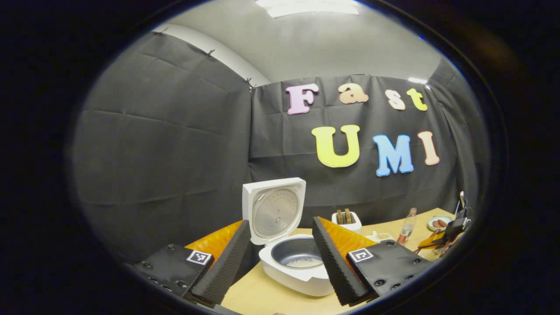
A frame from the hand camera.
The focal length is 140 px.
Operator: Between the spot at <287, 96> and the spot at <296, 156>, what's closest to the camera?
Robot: The spot at <296, 156>.
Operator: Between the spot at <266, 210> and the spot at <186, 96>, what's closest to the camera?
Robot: The spot at <266, 210>.
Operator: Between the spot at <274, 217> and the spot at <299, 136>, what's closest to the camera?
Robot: The spot at <274, 217>.
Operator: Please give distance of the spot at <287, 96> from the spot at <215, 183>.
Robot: Roughly 102.9 centimetres.
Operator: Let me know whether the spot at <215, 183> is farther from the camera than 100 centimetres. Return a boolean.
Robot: False
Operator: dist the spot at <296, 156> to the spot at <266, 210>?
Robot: Roughly 65.4 centimetres.
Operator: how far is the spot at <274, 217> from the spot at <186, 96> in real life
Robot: Roughly 88.2 centimetres.
